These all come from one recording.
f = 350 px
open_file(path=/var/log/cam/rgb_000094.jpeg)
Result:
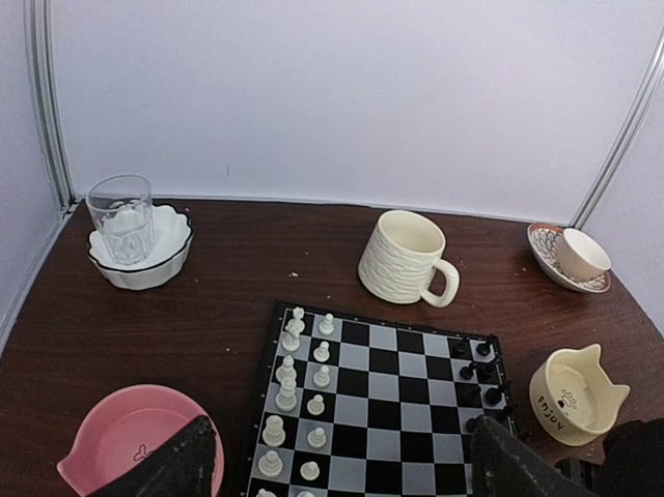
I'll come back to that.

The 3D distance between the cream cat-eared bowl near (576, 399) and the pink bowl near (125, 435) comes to fifty-one centimetres.
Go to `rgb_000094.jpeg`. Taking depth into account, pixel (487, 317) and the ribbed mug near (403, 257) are seventeen centimetres apart.
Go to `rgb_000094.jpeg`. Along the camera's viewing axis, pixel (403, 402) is thirty-two centimetres out.
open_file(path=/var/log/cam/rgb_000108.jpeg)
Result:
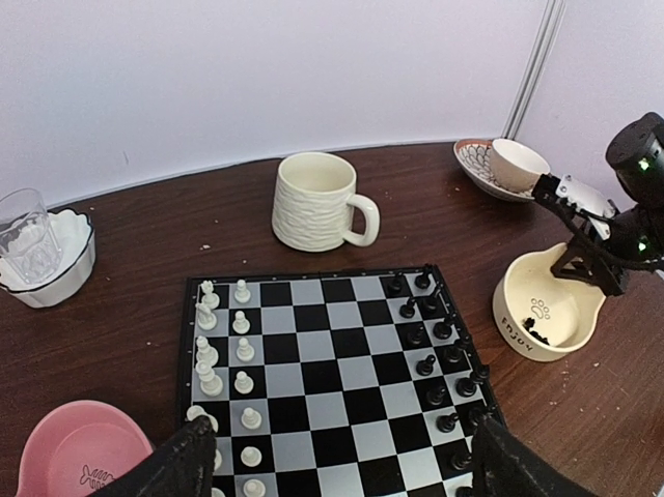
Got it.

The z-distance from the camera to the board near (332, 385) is twenty-eight centimetres.
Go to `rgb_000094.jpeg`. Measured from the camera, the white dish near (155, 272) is thirty-six centimetres away.
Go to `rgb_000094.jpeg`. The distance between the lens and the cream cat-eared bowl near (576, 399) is thirty-six centimetres.
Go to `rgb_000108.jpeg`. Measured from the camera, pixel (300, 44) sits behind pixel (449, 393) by eighteen centimetres.
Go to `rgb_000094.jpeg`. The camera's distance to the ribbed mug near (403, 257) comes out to forty centimetres.
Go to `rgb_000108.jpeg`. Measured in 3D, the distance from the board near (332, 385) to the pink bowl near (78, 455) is twenty-three centimetres.
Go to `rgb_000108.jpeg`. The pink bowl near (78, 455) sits twenty centimetres from the camera.
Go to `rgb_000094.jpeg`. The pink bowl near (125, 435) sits twenty-four centimetres from the camera.
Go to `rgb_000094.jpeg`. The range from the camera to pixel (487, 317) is forty-six centimetres.
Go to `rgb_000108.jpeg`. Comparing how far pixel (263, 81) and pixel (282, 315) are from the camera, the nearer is pixel (282, 315).
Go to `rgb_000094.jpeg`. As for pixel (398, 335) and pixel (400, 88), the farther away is pixel (400, 88).
